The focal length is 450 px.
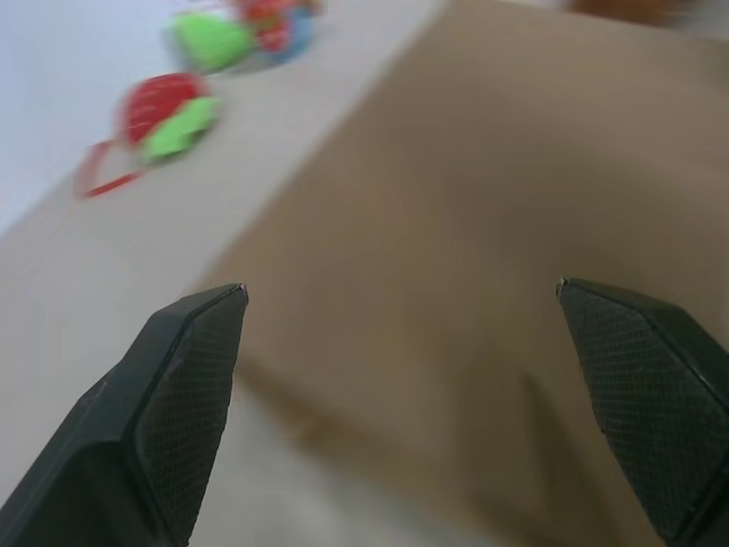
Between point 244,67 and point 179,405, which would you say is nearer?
point 179,405

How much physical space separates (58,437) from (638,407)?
3.35 inches

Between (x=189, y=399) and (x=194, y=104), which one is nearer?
(x=189, y=399)

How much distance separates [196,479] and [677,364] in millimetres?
74

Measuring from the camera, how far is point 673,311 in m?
0.073

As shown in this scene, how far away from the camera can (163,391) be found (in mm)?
63

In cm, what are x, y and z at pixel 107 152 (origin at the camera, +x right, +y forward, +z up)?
(-28.0, 49.0, 13.5)

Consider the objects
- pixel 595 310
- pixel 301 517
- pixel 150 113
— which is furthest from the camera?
pixel 150 113

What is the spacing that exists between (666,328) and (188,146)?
430mm

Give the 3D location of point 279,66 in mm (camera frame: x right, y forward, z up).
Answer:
(-86, 452, 210)

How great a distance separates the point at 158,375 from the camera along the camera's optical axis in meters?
0.063

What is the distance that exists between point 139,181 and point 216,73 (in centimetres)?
17.7

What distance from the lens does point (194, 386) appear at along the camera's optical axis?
0.071 meters

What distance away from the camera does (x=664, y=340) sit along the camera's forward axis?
0.068 m

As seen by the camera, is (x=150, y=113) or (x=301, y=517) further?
(x=150, y=113)

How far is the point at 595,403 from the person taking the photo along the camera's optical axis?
89mm

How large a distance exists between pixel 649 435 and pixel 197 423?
0.235 feet

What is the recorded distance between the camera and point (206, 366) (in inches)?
3.00

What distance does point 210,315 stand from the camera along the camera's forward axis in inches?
3.18

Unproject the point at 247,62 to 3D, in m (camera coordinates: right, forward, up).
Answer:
(-0.129, 0.494, 0.235)

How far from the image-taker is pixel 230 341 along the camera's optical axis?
89 mm

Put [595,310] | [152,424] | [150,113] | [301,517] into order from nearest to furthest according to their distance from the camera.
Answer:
[152,424], [595,310], [301,517], [150,113]
